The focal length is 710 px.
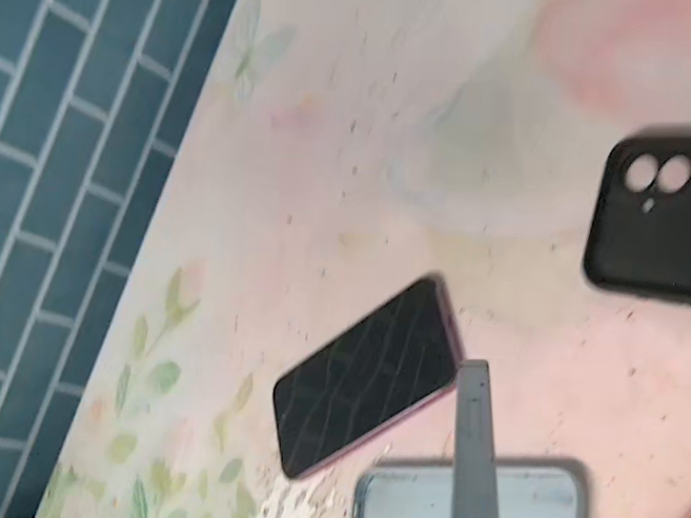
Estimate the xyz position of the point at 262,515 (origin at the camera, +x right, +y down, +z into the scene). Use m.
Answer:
(-0.053, 0.165, 0.481)

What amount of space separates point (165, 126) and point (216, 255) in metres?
0.211

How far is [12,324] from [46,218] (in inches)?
3.95

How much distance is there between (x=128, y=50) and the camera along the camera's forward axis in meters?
0.745

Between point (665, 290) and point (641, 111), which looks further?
point (641, 111)

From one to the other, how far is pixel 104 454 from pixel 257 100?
1.054 ft

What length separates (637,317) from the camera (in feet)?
1.064

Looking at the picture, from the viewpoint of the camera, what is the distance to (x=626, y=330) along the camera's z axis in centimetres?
32.7

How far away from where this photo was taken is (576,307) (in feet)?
1.152

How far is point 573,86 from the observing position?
1.308ft

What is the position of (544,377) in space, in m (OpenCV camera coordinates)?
(0.104, 0.058, 0.352)

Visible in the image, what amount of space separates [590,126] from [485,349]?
0.419 ft

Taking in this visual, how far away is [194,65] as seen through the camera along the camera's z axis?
0.782m

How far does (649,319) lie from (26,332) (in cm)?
61.5

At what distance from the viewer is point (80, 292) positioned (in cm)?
76.4

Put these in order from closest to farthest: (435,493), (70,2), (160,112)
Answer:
1. (435,493)
2. (70,2)
3. (160,112)

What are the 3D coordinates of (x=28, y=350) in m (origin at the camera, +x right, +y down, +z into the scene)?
(-0.299, 0.089, 0.748)

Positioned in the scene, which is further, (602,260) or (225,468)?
(225,468)

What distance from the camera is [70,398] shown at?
2.565 ft

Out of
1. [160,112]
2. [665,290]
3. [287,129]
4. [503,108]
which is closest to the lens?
[665,290]

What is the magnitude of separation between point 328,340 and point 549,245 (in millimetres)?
174

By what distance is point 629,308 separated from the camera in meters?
0.330

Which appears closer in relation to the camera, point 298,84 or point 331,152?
point 331,152
